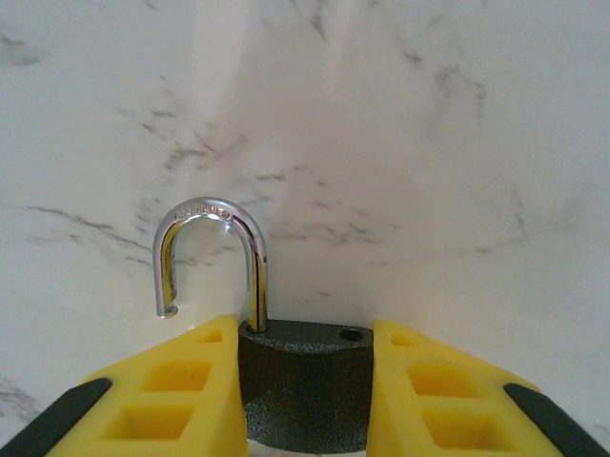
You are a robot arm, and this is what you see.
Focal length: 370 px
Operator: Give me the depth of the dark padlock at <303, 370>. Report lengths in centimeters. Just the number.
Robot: 7.1
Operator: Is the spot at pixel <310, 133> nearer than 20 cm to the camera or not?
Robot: Yes
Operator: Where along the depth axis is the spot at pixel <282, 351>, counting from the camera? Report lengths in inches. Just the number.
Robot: 3.1
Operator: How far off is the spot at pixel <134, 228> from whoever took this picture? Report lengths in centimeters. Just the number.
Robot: 9.0
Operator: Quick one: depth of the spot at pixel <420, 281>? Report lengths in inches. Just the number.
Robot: 3.6
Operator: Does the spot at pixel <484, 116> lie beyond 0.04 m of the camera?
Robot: Yes
